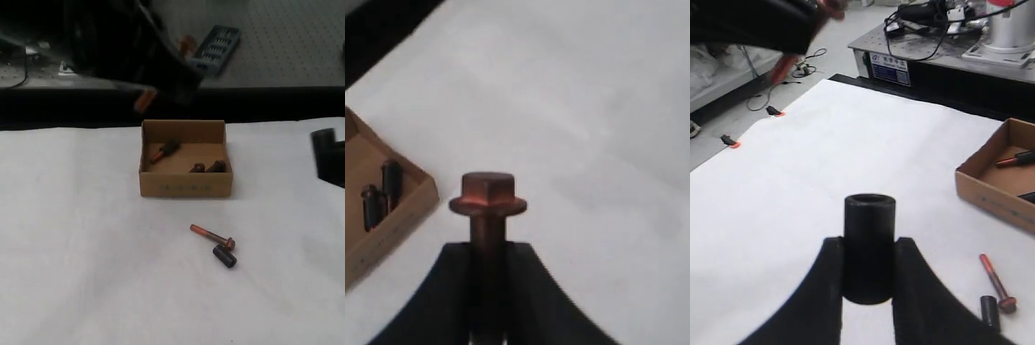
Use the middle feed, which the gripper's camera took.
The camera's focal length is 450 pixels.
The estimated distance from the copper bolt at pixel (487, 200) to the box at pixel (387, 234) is 36.7 centimetres.
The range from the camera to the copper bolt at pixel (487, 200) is 10.9 centimetres.
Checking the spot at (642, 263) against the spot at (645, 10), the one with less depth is the spot at (642, 263).
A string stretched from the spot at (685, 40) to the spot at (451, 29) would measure 31.2 centimetres.
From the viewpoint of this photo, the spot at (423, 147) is 53.1 centimetres away.
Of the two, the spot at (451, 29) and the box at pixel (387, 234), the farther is the spot at (451, 29).
